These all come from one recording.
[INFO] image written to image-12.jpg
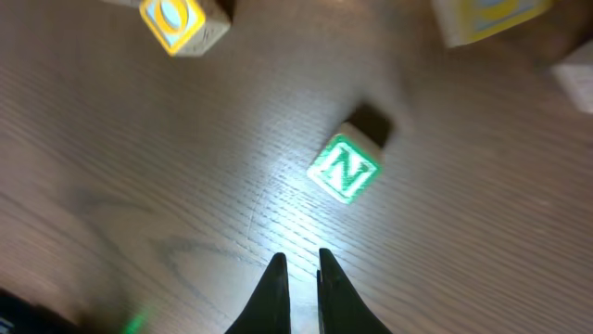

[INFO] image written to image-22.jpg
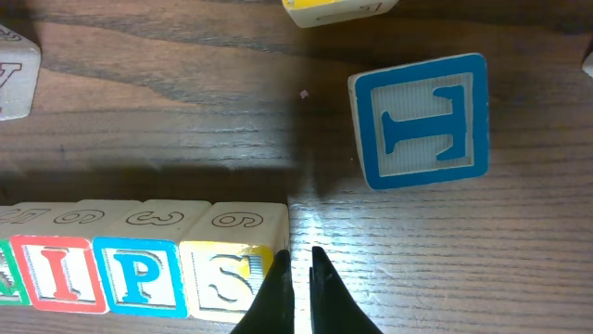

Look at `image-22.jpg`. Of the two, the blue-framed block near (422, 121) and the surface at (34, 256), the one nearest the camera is the blue-framed block near (422, 121).
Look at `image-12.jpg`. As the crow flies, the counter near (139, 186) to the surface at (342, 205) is 15.8 centimetres.
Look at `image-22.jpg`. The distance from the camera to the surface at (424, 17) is 9.3 centimetres.
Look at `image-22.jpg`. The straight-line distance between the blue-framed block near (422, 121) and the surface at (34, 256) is 12.8 centimetres.
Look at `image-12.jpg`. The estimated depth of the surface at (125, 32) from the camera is 19.6 centimetres.
